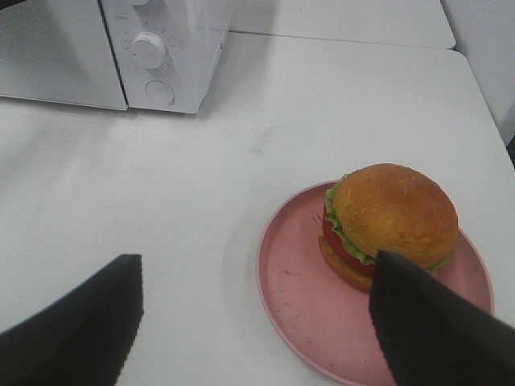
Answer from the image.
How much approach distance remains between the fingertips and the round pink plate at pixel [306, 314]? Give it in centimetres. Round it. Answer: about 20 centimetres
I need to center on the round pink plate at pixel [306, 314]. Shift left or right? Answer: right
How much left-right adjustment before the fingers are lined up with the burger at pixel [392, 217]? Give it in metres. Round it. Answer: 0.11 metres to the right
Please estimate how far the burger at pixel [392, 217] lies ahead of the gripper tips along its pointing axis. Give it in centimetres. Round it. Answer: about 19 centimetres
